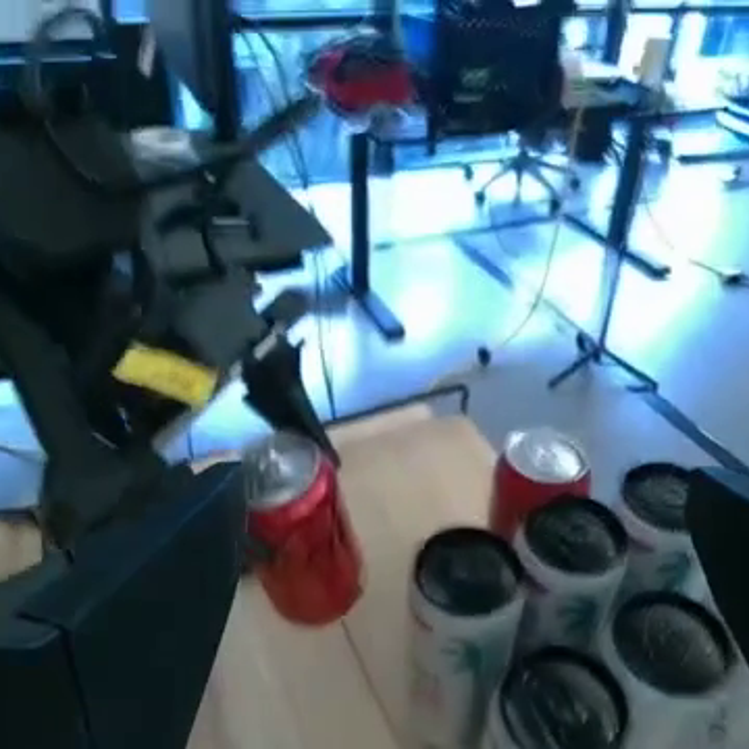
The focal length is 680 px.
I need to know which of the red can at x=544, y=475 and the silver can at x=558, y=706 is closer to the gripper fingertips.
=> the silver can
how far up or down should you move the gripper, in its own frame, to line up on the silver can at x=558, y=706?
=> 6.6 inches down
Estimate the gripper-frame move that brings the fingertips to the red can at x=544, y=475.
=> 2.6 inches right / 6.1 inches down / 11.2 inches forward
